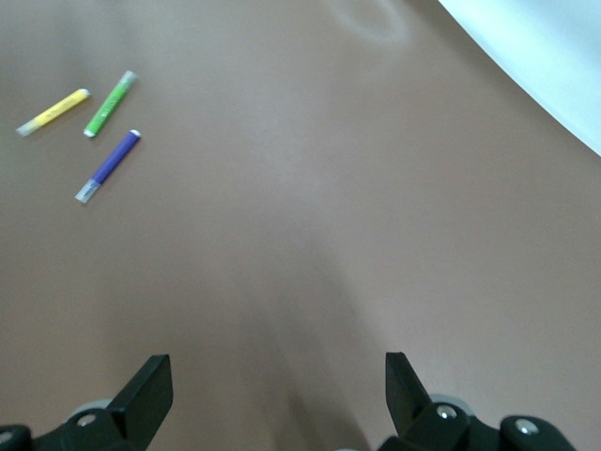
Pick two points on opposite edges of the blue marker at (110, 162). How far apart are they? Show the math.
Actual span ~ 13.2 cm
Edges: (80, 200), (137, 131)
Apparent span = sqrt((137 - 80)**2 + (200 - 131)**2) = 89 px
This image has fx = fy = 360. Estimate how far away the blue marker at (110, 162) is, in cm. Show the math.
Distance = focal length * actual span / apparent span = 360 * 13.2 / 89 = 53.4 cm
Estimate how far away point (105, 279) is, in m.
0.466
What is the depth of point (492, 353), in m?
0.338
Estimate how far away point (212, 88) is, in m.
0.564
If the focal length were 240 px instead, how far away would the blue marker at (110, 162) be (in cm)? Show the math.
Distance = focal length * actual span / apparent span = 240 * 13.2 / 89 = 35.6 cm
